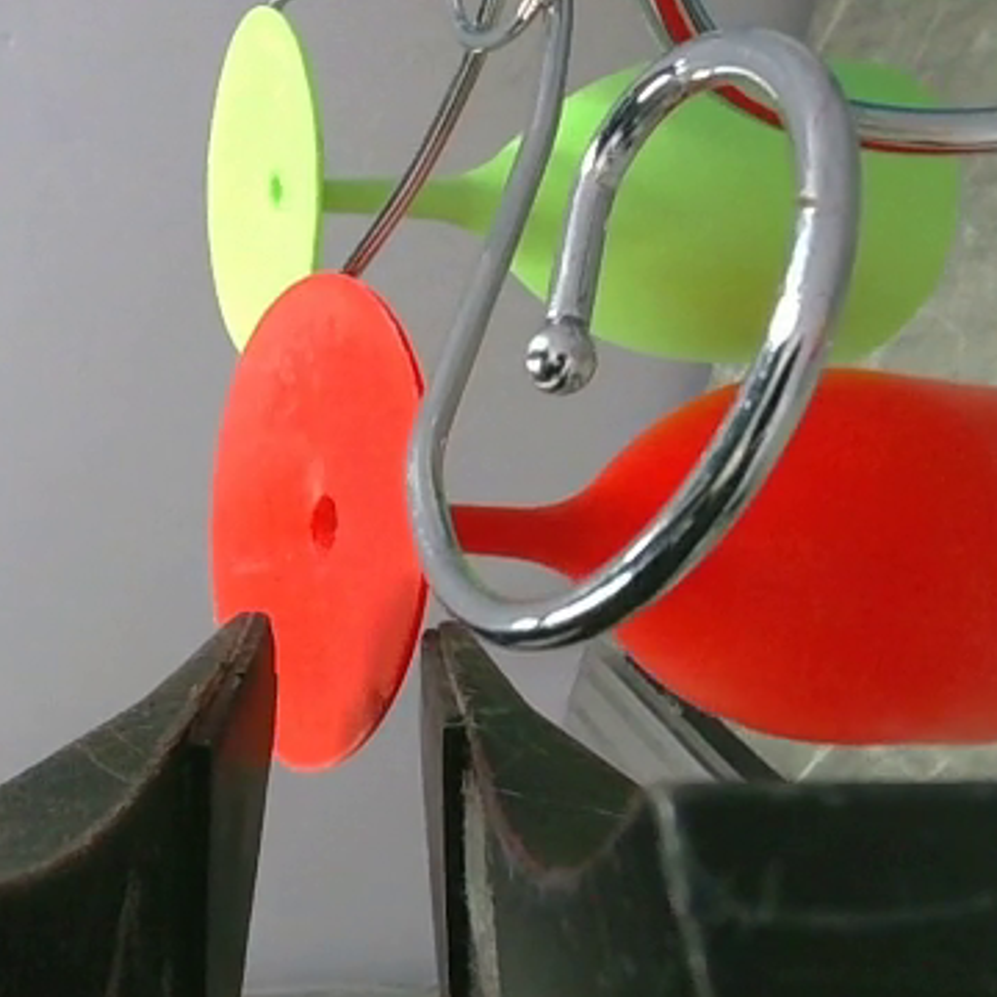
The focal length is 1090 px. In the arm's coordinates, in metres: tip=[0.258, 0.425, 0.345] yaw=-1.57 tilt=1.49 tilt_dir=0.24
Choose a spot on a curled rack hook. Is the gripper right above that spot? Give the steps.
Curled rack hook: at (771, 62)
Spot straight below the gripper: (366, 633)
Gap right in the picture ≈ 0.094 m
Gap up in the picture ≈ 0.011 m
Picture right, in the arm's axes = (cos(yaw), sin(yaw)) = (cos(-1.57), sin(-1.57)) = (0.001, -1.000)
Picture up, in the arm's axes = (-sin(yaw), cos(yaw)) = (1.000, 0.001)
Move = gap right × picture right + gap up × picture up = 0.094 × (0.001, -1.000) + 0.011 × (1.000, 0.001) = (0.011, -0.094) m
Goal = tip + move = (0.258, 0.425) + (0.011, -0.094) = (0.269, 0.331) m
Length of the move = √(0.011² + (-0.094)²) = 0.095 m
Lined up (within 0.02 m)? 0.095 ≥ 0.02, so no
